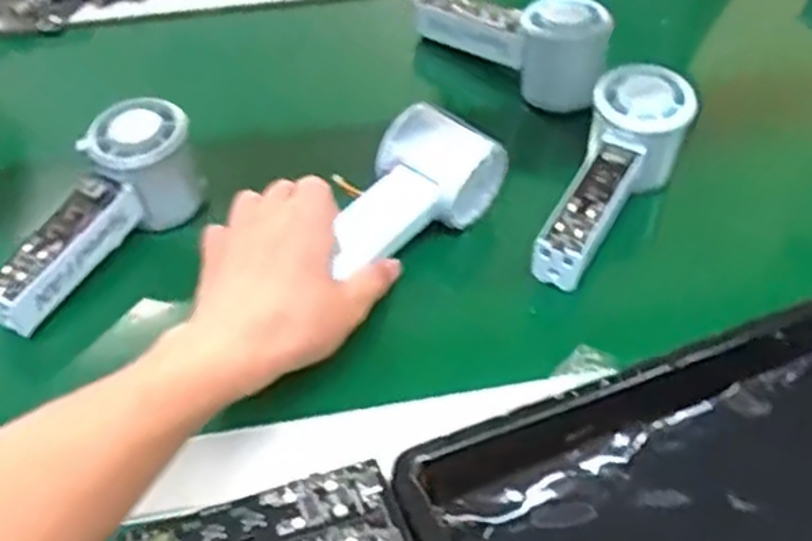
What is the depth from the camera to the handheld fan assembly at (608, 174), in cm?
51.9
